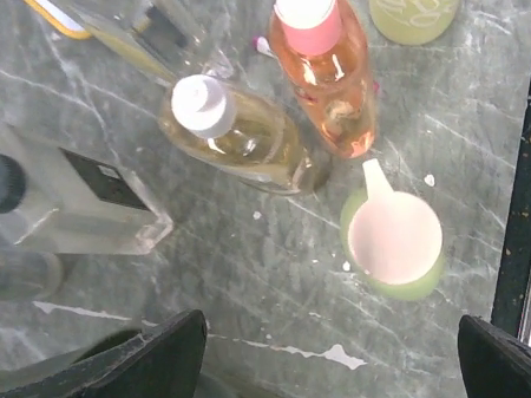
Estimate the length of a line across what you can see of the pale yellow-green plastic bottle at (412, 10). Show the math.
Physical size: about 6.9 cm
Edge pixels: (371, 10), (456, 10)
Size in the image = 456 - 371 = 85 px
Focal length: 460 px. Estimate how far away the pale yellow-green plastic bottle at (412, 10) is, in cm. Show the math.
Depth = focal length * physical size / size in the image = 460 * 6.9 / 85 = 37.3 cm
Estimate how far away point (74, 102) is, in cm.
44.3
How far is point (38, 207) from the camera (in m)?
0.274
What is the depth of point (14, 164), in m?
0.267
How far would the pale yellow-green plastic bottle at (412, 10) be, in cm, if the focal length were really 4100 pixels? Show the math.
Depth = focal length * physical size / size in the image = 4100 * 6.9 / 85 = 332.8 cm
